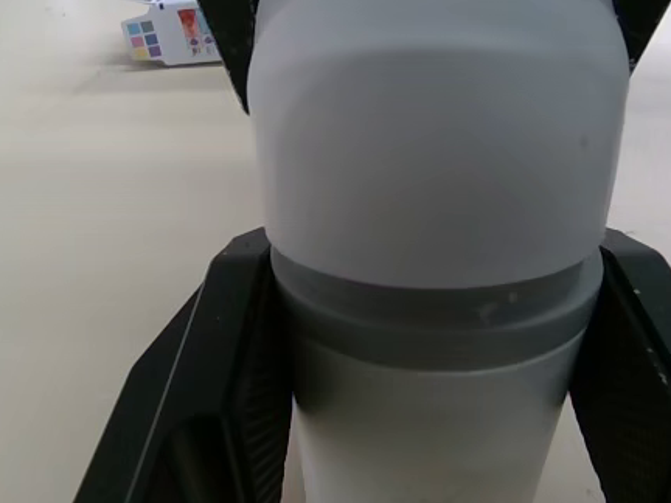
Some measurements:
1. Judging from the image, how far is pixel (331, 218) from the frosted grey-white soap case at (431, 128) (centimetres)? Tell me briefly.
About 1.4 centimeters.
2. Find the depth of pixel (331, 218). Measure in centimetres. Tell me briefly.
Approximately 6.2 centimeters.
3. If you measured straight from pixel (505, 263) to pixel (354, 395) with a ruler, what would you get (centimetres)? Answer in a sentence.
I get 2.5 centimeters.
